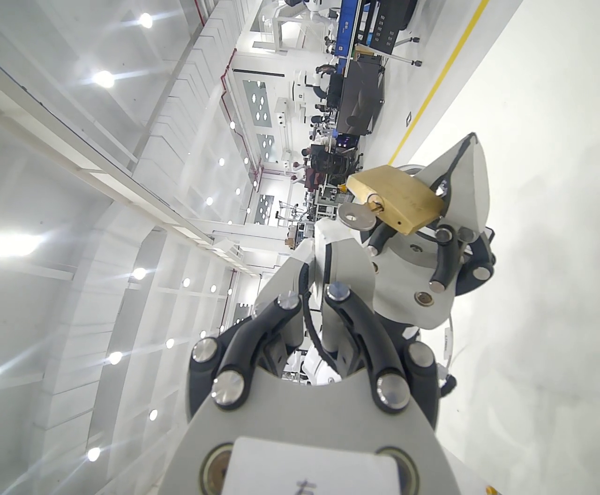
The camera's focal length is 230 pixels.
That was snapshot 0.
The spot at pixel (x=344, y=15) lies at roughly 1.950 m from the camera.
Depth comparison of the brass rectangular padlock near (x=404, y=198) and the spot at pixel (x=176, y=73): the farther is the spot at pixel (x=176, y=73).
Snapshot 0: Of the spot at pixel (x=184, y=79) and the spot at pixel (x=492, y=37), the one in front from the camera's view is the spot at pixel (x=492, y=37).
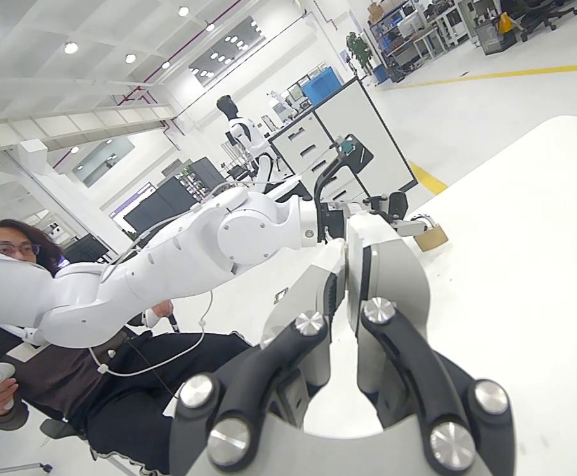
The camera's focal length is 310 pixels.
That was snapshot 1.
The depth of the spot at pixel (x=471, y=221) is 0.435 m.
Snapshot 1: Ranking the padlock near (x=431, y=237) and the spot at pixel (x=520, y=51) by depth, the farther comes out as the spot at pixel (x=520, y=51).
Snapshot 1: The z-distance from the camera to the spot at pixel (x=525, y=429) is 0.207 m.
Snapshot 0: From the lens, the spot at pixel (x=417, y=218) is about 0.122 m away.
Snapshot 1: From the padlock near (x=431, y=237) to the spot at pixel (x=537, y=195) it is 0.154 m.
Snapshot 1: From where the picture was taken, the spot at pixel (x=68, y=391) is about 1.150 m away.
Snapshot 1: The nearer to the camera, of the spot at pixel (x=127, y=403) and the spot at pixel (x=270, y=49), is the spot at pixel (x=127, y=403).
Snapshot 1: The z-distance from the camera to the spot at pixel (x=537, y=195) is 0.376 m.
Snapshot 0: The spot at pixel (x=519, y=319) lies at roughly 0.240 m from the camera.
